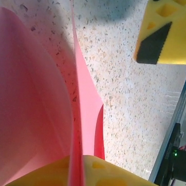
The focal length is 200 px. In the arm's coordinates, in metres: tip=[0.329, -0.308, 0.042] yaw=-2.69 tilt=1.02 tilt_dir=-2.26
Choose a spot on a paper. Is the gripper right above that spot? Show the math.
Paper: at (16, 103)
Where the gripper would land: (38, 152)
Error right in the picture ≈ -0.013 m
Error up in the picture ≈ 0.028 m
Picture right, in the arm's axes = (cos(yaw), sin(yaw)) = (cos(-2.69), sin(-2.69)) = (-0.900, -0.436)
Picture up, in the arm's axes = (-sin(yaw), cos(yaw)) = (0.436, -0.900)
Move = error right × picture right + error up × picture up = -0.013 × (-0.900, -0.436) + 0.028 × (0.436, -0.900) = (0.024, -0.020) m
Goal = tip + move = (0.329, -0.308) + (0.024, -0.020) = (0.353, -0.328) m
Length of the move = √(0.024² + (-0.020)²) = 0.031 m
Lined up (within 0.02 m)? 0.031 ≥ 0.02, so no
